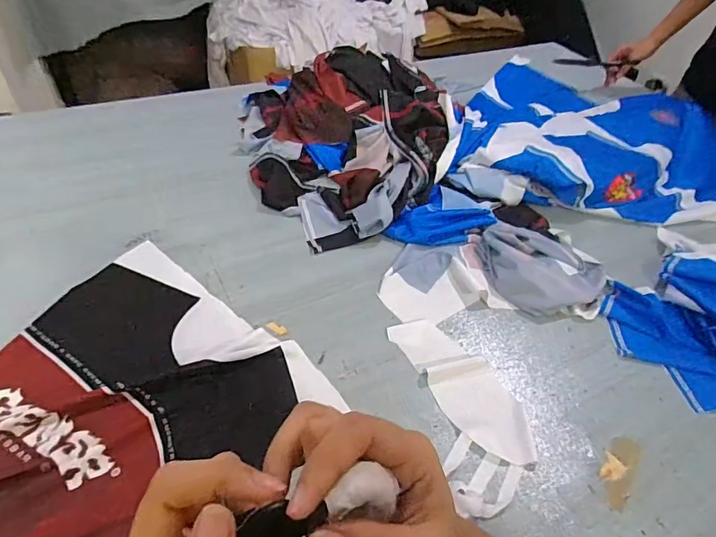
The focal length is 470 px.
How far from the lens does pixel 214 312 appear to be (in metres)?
0.649

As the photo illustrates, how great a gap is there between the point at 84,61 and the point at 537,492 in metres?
2.322

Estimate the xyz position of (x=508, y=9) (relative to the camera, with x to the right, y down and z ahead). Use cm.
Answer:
(66.8, -114.8, 202.9)

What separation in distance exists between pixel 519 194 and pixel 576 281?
0.208 meters

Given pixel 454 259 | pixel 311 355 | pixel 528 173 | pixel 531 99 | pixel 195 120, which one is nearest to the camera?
pixel 311 355

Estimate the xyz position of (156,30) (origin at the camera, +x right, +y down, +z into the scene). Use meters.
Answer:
(-0.856, -1.021, 2.106)

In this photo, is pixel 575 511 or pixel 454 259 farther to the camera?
pixel 454 259

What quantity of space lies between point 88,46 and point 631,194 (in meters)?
2.114

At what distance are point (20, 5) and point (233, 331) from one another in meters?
1.939

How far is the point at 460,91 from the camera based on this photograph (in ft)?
3.874

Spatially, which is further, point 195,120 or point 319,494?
point 195,120

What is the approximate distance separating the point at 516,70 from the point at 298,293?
1063 mm

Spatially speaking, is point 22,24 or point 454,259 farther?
point 22,24

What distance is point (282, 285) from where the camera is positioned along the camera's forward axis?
0.683 m

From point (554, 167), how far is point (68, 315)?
78.5 cm

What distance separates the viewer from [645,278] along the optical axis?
2.452 feet

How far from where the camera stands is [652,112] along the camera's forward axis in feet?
3.718

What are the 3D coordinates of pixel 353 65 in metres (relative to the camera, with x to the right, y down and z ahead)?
(-0.007, -0.442, 1.032)

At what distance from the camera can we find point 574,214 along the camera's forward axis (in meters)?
0.830

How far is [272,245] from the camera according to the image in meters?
0.745

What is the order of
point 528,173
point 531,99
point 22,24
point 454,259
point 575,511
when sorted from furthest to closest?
point 22,24 > point 531,99 > point 528,173 > point 454,259 > point 575,511

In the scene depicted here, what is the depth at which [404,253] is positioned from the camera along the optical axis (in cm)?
74.1

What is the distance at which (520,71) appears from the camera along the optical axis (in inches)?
52.66
